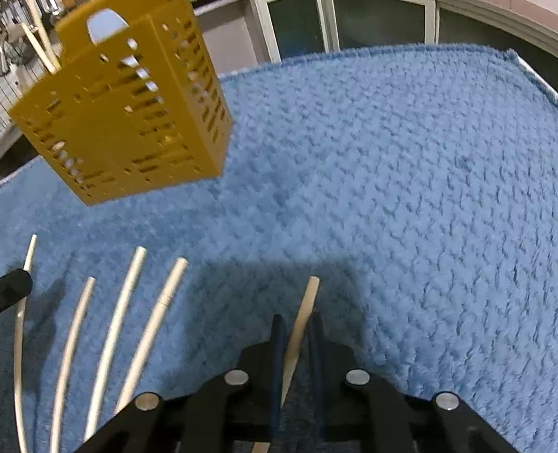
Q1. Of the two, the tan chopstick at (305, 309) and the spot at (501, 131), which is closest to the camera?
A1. the tan chopstick at (305, 309)

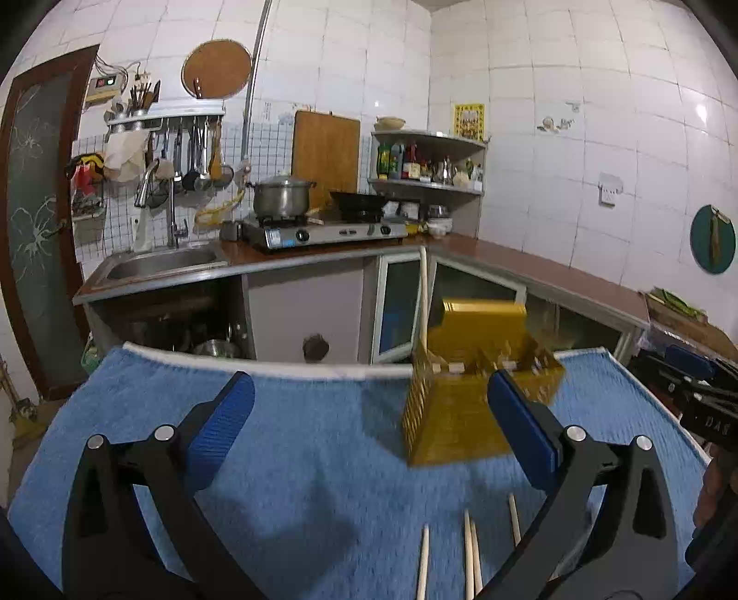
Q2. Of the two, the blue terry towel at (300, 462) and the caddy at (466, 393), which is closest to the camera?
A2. the caddy

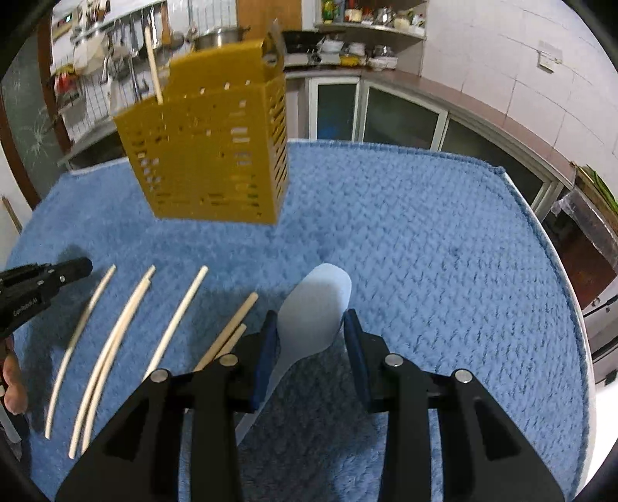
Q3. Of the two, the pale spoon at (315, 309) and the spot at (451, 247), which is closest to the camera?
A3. the pale spoon at (315, 309)

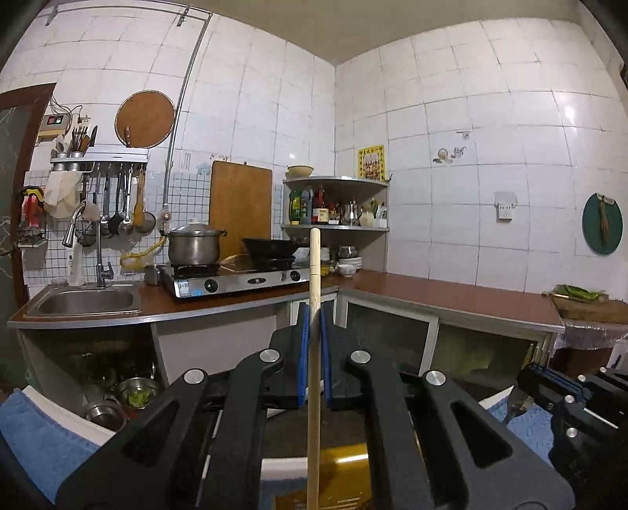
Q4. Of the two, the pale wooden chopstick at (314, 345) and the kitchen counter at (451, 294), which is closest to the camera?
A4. the pale wooden chopstick

